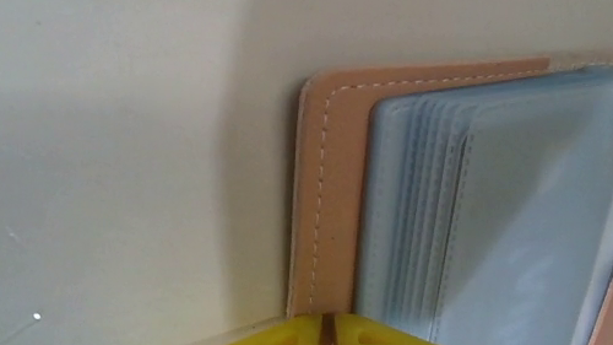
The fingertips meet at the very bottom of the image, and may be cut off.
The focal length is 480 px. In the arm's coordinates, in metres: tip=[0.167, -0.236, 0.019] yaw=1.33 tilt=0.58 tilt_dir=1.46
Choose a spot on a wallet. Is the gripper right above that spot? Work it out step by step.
Wallet: at (415, 181)
Spot straight below the gripper: (314, 324)
Offset right in the image ≈ 0.015 m
Offset up in the image ≈ 0.032 m
Image right, in the arm's axes = (cos(yaw), sin(yaw)) = (cos(1.33), sin(1.33)) = (0.238, 0.971)
Image up, in the arm's axes = (-sin(yaw), cos(yaw)) = (-0.971, 0.238)
Move = offset right × image right + offset up × image up = 0.015 × (0.238, 0.971) + 0.032 × (-0.971, 0.238) = (-0.028, 0.022) m
New position = tip + move = (0.167, -0.236) + (-0.028, 0.022) = (0.139, -0.214) m
Distance to move = √((-0.028)² + 0.022²) = 0.036 m
Lined up (within 0.02 m)? 0.036 ≥ 0.02, so no
